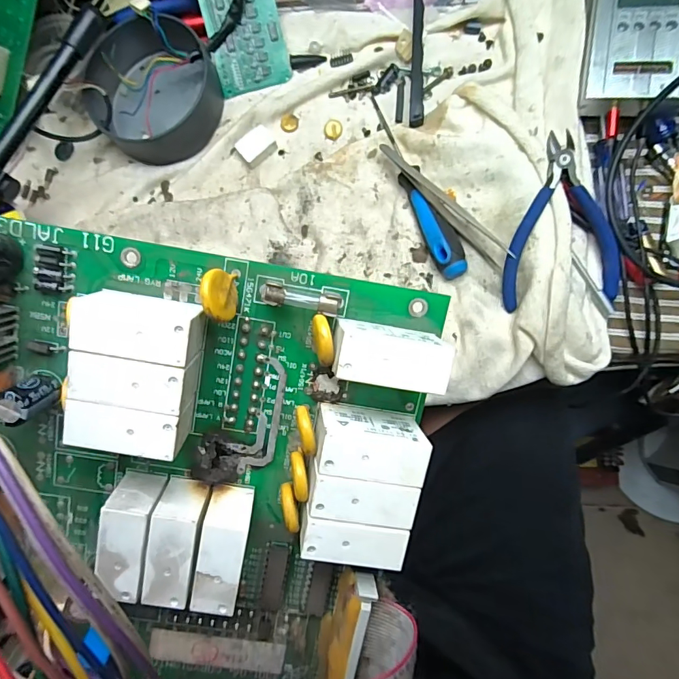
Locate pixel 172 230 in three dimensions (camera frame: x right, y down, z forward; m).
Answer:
(-0.142, -0.092, 0.359)

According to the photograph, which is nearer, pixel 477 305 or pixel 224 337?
pixel 224 337

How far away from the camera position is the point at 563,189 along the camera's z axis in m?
0.316

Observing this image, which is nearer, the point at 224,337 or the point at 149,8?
the point at 224,337

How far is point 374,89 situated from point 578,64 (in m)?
0.146

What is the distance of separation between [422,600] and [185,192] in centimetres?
40.5

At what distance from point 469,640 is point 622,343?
10.26 inches

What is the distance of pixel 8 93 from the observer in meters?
0.342

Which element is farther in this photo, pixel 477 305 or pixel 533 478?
pixel 533 478

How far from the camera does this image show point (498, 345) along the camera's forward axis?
1.081 feet

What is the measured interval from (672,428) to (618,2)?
77.8 cm

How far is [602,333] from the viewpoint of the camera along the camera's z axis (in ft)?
1.069

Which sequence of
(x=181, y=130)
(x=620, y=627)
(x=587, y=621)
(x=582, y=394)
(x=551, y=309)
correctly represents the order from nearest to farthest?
(x=551, y=309) < (x=181, y=130) < (x=587, y=621) < (x=582, y=394) < (x=620, y=627)

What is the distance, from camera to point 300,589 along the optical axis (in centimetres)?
14.8

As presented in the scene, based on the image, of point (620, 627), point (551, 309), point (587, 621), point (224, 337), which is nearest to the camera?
point (224, 337)

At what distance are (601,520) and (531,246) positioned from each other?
2.861ft

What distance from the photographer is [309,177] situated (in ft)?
1.139

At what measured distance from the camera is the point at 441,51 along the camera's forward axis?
1.195ft

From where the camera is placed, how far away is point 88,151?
0.378 meters

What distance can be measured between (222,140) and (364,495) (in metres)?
0.340

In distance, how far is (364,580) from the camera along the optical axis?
136 mm

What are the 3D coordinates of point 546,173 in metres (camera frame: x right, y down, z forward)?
(0.139, -0.113, 0.314)

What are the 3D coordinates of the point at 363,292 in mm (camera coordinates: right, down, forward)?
(6, -14, 130)
